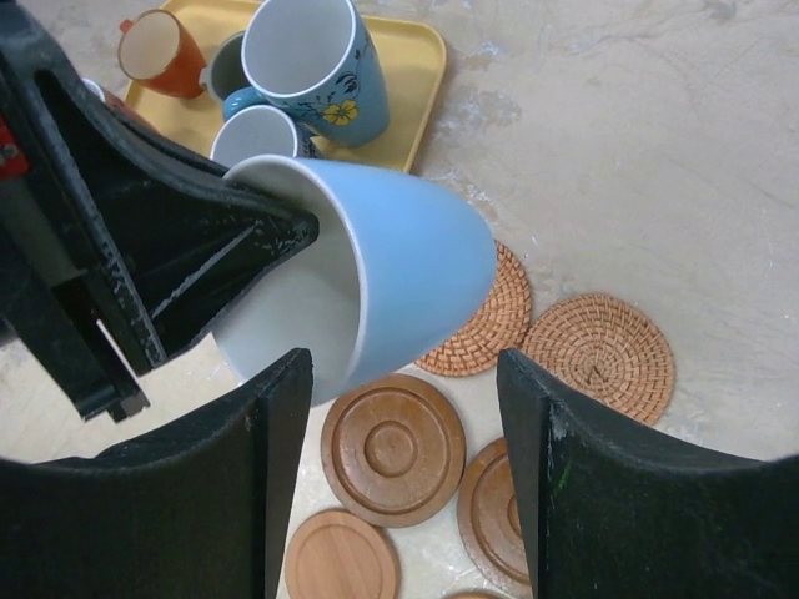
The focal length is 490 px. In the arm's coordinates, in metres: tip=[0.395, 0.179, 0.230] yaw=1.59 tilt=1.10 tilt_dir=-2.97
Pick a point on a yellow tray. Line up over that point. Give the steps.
Yellow tray: at (412, 49)
Where the gripper would land: (404, 358)
Error right in the picture ~ -0.054 m
Error up in the picture ~ 0.268 m
Picture right, in the arm's axes = (cos(yaw), sin(yaw)) = (cos(1.59), sin(1.59)) = (-0.019, 1.000)
Picture up, in the arm's axes = (-sin(yaw), cos(yaw)) = (-1.000, -0.019)
Move = error right * picture right + error up * picture up = -0.054 * (-0.019, 1.000) + 0.268 * (-1.000, -0.019) = (-0.267, -0.059) m
New position = tip + move = (0.395, 0.179) + (-0.267, -0.059) = (0.128, 0.120) m
Length of the move = sqrt((-0.267)**2 + (-0.059)**2) = 0.273 m
Lined up to begin with (within 0.02 m)? 0.273 >= 0.02, so no
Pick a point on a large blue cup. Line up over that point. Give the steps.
Large blue cup: at (308, 56)
Where the gripper would land: (404, 358)
Error right in the picture ~ -0.119 m
Error up in the picture ~ 0.237 m
Picture right, in the arm's axes = (cos(yaw), sin(yaw)) = (cos(1.59), sin(1.59)) = (-0.019, 1.000)
Picture up, in the arm's axes = (-sin(yaw), cos(yaw)) = (-1.000, -0.019)
Move = error right * picture right + error up * picture up = -0.119 * (-0.019, 1.000) + 0.237 * (-1.000, -0.019) = (-0.235, -0.124) m
New position = tip + move = (0.395, 0.179) + (-0.235, -0.124) = (0.160, 0.055) m
Length of the move = sqrt((-0.235)**2 + (-0.124)**2) = 0.266 m
Lined up to begin with (within 0.02 m)? 0.266 >= 0.02, so no
